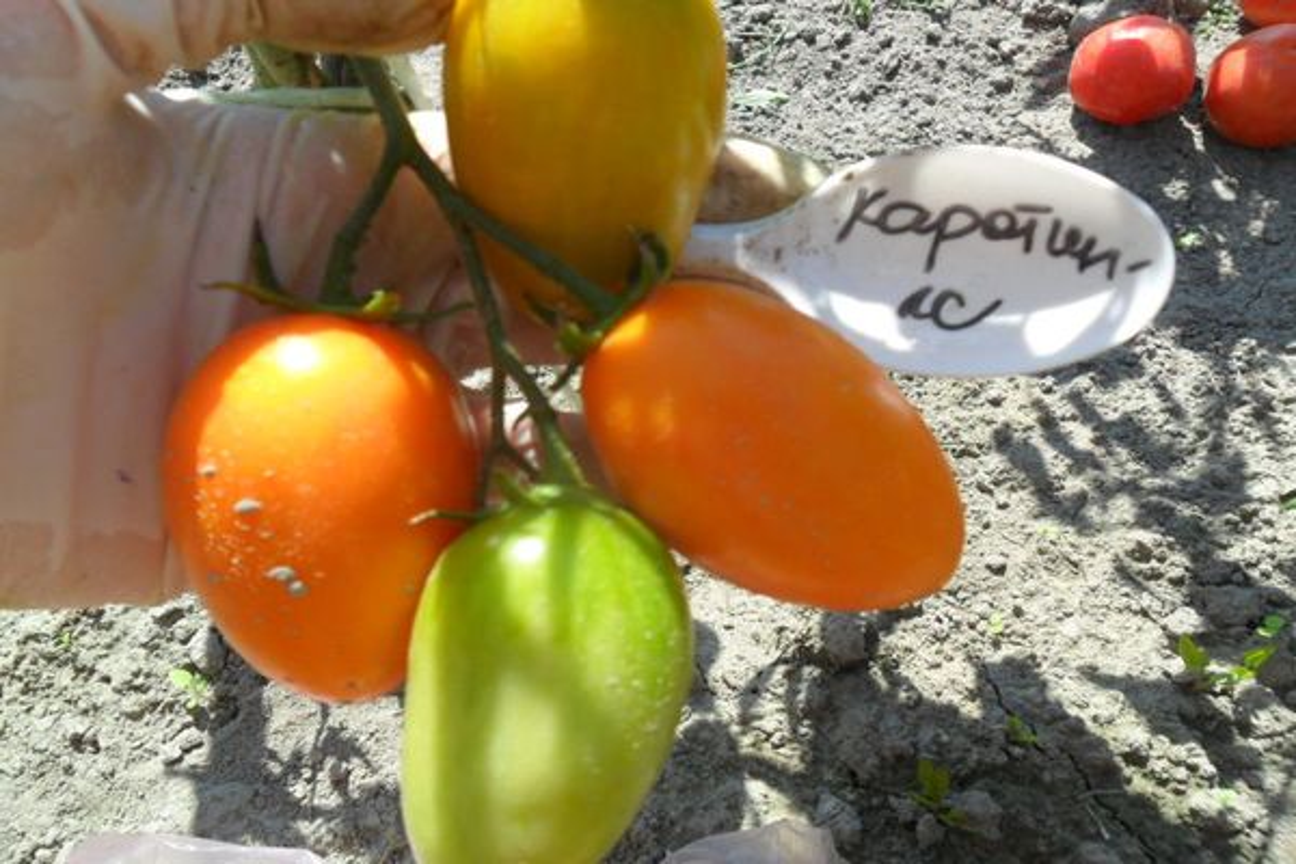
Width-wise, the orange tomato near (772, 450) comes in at 34 mm.
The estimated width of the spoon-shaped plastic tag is 35 mm.
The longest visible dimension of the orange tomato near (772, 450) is 54 mm.
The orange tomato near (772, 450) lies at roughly 261 mm from the camera.
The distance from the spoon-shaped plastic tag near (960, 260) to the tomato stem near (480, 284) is 81 mm.
